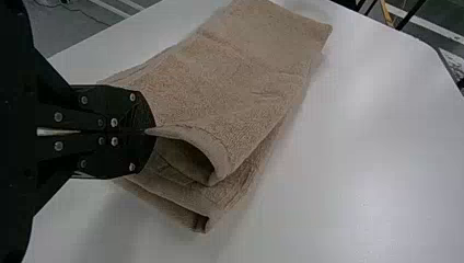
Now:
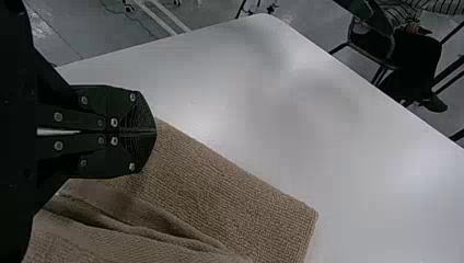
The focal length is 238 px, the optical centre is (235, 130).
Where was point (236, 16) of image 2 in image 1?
out of view
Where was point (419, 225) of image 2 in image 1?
[374, 55]
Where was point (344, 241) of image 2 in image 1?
[343, 61]
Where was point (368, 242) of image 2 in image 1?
[353, 61]
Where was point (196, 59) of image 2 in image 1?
out of view
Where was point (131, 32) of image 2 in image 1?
[79, 23]
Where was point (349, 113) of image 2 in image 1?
[320, 13]
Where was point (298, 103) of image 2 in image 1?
[290, 10]
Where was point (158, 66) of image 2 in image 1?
out of view
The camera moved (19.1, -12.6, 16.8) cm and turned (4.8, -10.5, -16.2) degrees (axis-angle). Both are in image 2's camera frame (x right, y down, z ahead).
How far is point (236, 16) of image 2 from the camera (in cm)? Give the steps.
Same point in image 1: out of view, so can't triangulate
Depth: about 219.8 cm
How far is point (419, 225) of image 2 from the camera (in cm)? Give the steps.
Same point in image 1: (374, 55)
Lens distortion: small
With the camera's turn undone = (374, 55) rotated by (-4.8, 10.5, 16.2) degrees = (452, 120)
Shift in y = 120 - 225 = -105 px
Pixels from centre = 120 - 130 = -10 px
Depth = (focal length * move down - pixels from centre * move ahead) / shift = (238 * (-12.6) - (-10) * 16.8) / (-105) = (-2998.8 - (-168)) / (-105) = -2830.8 / (-105) = 27.0 cm
